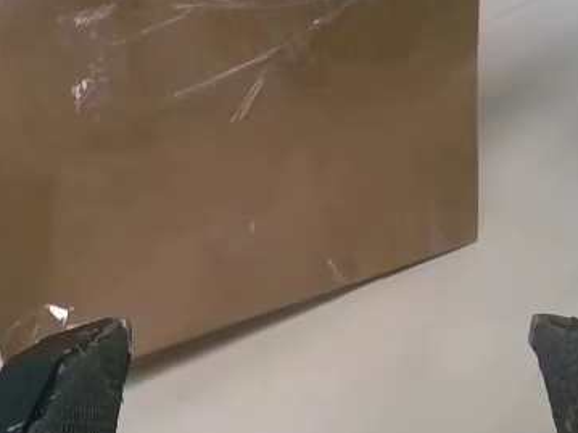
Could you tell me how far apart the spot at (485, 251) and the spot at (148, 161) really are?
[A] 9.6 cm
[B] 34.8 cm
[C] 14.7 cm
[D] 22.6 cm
C
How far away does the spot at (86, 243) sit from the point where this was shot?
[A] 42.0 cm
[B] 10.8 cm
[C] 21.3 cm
C
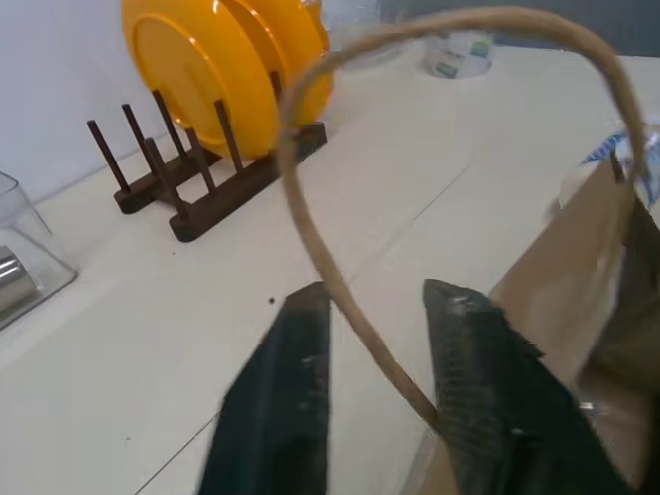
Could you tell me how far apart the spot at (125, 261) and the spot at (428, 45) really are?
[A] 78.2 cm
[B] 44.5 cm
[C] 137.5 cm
B
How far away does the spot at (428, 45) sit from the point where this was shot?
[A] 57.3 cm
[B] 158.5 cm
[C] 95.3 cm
A
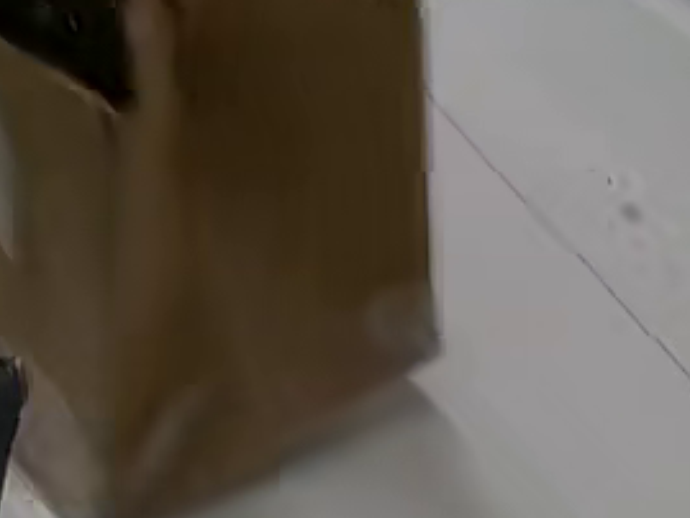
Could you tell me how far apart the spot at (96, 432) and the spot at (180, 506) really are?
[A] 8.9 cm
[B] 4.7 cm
B
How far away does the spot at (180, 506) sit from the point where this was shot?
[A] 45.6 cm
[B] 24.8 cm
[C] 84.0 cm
B
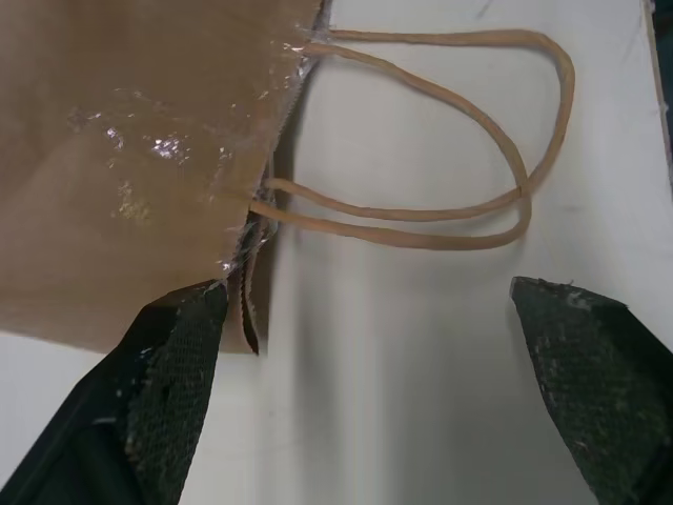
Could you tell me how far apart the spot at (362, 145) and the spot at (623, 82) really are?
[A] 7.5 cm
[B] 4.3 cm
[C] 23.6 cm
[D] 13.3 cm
A
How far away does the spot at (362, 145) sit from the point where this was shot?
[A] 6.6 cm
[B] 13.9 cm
B
